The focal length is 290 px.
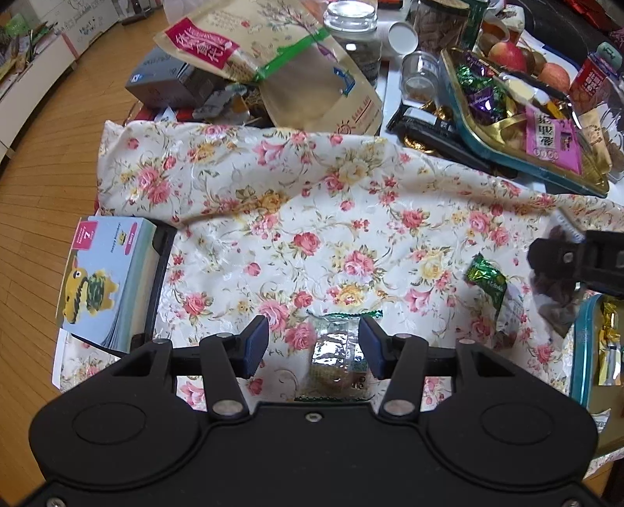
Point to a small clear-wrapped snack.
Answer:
(337,359)

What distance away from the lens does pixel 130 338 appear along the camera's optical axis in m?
0.225

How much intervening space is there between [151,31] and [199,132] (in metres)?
1.665

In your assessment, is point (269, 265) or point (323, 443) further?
point (269, 265)

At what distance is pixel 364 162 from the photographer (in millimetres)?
270

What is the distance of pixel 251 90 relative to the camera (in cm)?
32.1

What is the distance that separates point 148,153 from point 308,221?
7.37 inches

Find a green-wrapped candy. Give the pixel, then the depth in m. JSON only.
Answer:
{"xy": [488, 279], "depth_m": 0.246}

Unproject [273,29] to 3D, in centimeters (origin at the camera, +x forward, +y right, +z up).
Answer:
(22.5, -4.1, 22.5)

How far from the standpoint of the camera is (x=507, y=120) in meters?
0.253

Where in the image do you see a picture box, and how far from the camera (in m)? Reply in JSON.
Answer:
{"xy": [105, 273], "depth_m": 0.233}

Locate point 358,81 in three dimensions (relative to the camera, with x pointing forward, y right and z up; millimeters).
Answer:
(290, 50, 198)

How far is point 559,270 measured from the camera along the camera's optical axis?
0.354ft

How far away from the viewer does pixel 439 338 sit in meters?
0.244

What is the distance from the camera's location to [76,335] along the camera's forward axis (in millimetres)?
219

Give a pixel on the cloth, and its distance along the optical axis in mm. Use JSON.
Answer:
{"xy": [312, 195], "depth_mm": 288}

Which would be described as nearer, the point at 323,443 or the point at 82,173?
the point at 323,443

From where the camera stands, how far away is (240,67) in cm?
21.6

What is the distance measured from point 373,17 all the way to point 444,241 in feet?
0.915

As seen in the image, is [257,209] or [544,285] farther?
[257,209]

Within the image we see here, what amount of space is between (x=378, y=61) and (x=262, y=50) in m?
0.172
